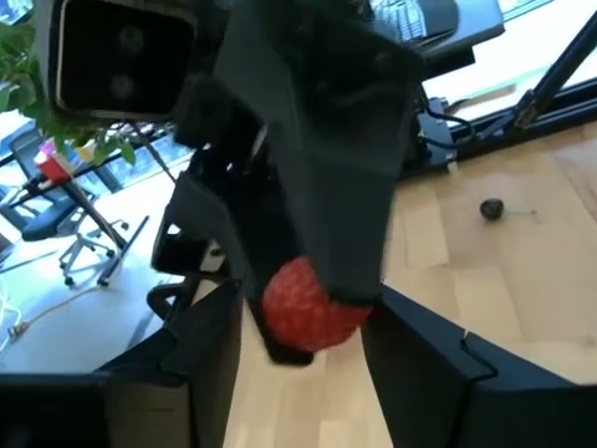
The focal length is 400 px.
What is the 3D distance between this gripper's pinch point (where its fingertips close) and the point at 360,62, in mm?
68

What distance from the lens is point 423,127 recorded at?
631mm

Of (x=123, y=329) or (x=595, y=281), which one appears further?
(x=123, y=329)

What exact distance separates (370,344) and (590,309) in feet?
1.179

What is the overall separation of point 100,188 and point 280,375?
13.386ft

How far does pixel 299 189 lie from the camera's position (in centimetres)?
10.0

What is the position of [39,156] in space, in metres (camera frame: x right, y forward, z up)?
(-1.534, 2.257, 0.402)

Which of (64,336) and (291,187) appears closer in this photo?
(291,187)

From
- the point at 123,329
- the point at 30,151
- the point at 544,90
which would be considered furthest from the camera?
the point at 30,151

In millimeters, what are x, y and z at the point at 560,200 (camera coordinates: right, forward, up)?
(290, 469, 26)

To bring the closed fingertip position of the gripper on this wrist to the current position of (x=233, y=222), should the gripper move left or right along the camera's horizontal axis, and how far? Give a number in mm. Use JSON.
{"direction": "left", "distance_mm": 24}

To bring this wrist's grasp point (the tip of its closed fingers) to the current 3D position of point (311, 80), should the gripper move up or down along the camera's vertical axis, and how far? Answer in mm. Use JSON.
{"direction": "up", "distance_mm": 61}

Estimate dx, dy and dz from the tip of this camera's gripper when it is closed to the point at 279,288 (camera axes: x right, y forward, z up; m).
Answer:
(-0.006, -0.012, 0.005)

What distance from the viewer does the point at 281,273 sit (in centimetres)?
10.1

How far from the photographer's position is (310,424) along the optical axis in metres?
0.392

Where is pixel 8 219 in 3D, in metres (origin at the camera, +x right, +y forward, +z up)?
(-3.325, 4.330, 0.051)

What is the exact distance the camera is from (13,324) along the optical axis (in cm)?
303.3

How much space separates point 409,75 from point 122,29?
0.095 meters

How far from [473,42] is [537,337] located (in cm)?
59.2

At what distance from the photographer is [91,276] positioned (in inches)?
121.73

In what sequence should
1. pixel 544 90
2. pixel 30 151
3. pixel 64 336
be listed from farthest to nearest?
pixel 30 151, pixel 64 336, pixel 544 90

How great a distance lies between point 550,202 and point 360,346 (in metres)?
0.271

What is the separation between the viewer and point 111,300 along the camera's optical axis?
8.669 ft

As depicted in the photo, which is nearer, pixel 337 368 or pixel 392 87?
pixel 392 87

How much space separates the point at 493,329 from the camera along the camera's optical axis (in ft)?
1.274

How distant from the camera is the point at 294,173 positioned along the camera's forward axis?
0.102 metres

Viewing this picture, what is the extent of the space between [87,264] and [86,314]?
75.9cm
